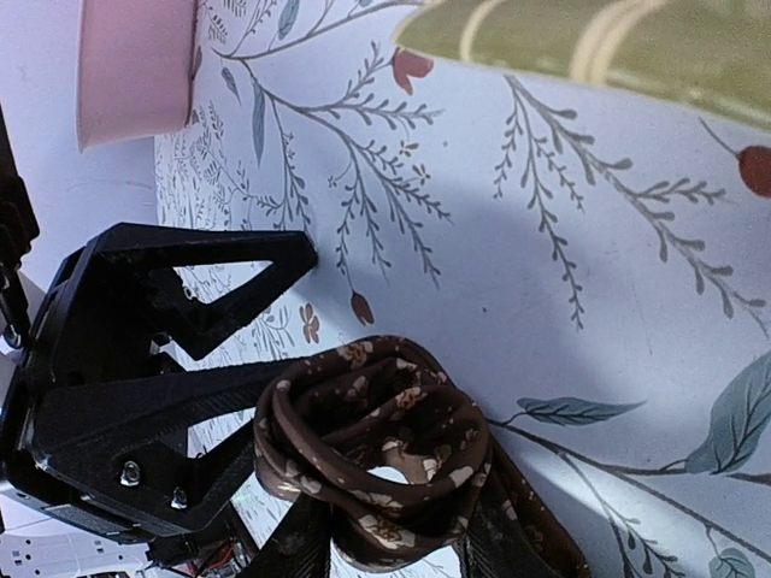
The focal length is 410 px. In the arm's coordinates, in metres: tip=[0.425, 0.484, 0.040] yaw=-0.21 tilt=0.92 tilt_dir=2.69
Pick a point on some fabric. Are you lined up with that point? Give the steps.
Fabric: pixel (368, 403)
Spot straight below the gripper: (456, 459)
Offset right in the picture ~ -0.009 m
Offset up in the picture ~ 0.023 m
Picture right, in the arm's axes = (cos(yaw), sin(yaw)) = (cos(-0.21), sin(-0.21)) = (0.978, -0.208)
Picture up, in the arm's axes = (-sin(yaw), cos(yaw)) = (0.208, 0.978)
Move = offset right * picture right + offset up * picture up = -0.009 * (0.978, -0.208) + 0.023 * (0.208, 0.978) = (-0.004, 0.024) m
New position = tip + move = (0.425, 0.484) + (-0.004, 0.024) = (0.421, 0.508) m
Length of the move = sqrt((-0.004)**2 + 0.024**2) = 0.024 m
Lined up (within 0.02 m)? 0.024 >= 0.02, so no
